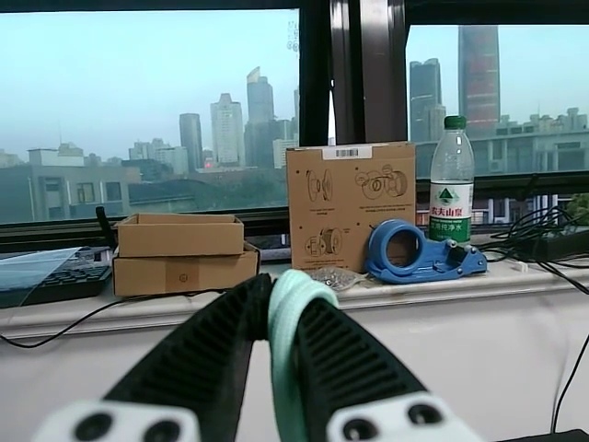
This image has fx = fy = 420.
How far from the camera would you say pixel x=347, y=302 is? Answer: around 39.7 centimetres
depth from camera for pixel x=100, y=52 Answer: around 62.2 centimetres
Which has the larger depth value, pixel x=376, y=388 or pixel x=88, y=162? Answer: pixel x=88, y=162
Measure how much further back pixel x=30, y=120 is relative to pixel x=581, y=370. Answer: around 21.6 centimetres
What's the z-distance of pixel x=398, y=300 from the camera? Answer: around 39.7 centimetres
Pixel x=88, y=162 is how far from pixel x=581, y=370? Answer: around 68.9 centimetres
